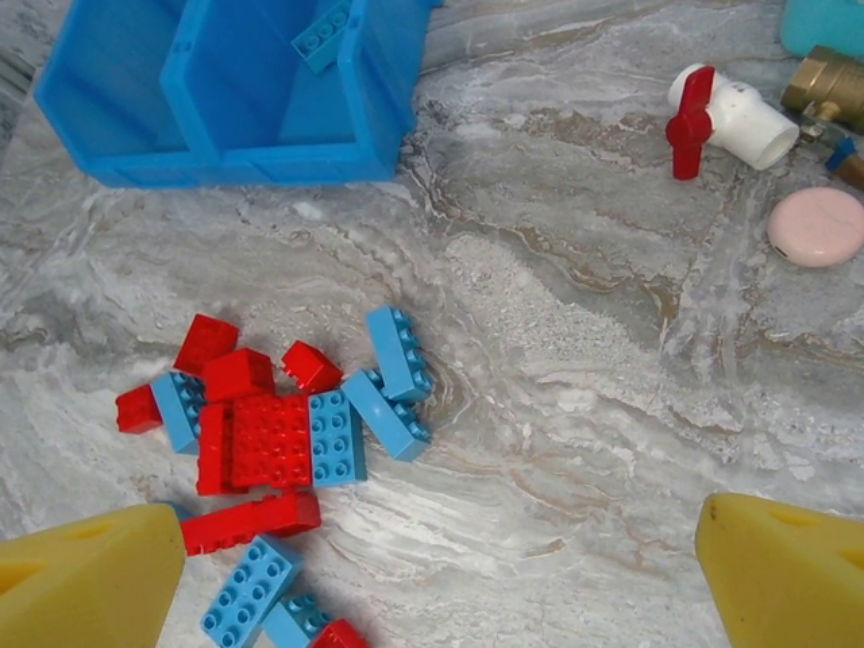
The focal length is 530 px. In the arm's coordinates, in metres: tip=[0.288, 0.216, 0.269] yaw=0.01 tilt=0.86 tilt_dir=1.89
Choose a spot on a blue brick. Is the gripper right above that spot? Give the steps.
Blue brick: pixel (334, 421)
Where the gripper would land: (579, 523)
Gap right in the image ≈ -0.154 m
Gap up in the image ≈ 0.069 m
Image right, in the arm's axes = (cos(yaw), sin(yaw)) = (cos(0.01), sin(0.01)) = (1.000, 0.010)
Image up, in the arm's axes = (-sin(yaw), cos(yaw)) = (-0.010, 1.000)
Move = gap right × image right + gap up × image up = -0.154 × (1.000, 0.010) + 0.069 × (-0.010, 1.000) = (-0.155, 0.067) m
Target = tip + move = (0.288, 0.216) + (-0.155, 0.067) = (0.133, 0.283) m
Distance to move = √((-0.155)² + 0.067²) = 0.169 m
Lined up (within 0.02 m)? 0.169 ≥ 0.02, so no
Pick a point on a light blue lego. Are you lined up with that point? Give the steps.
Light blue lego: pixel (392, 421)
Where the gripper would land: (579, 523)
Gap right in the image ≈ -0.106 m
Gap up in the image ≈ 0.063 m
Image right, in the arm's axes = (cos(yaw), sin(yaw)) = (cos(0.01), sin(0.01)) = (1.000, 0.010)
Image up, in the arm's axes = (-sin(yaw), cos(yaw)) = (-0.010, 1.000)
Move = gap right × image right + gap up × image up = -0.106 × (1.000, 0.010) + 0.063 × (-0.010, 1.000) = (-0.107, 0.062) m
Target = tip + move = (0.288, 0.216) + (-0.107, 0.062) = (0.181, 0.278) m
Distance to move = √((-0.107)² + 0.062²) = 0.124 m
Lined up (within 0.02 m)? 0.124 ≥ 0.02, so no
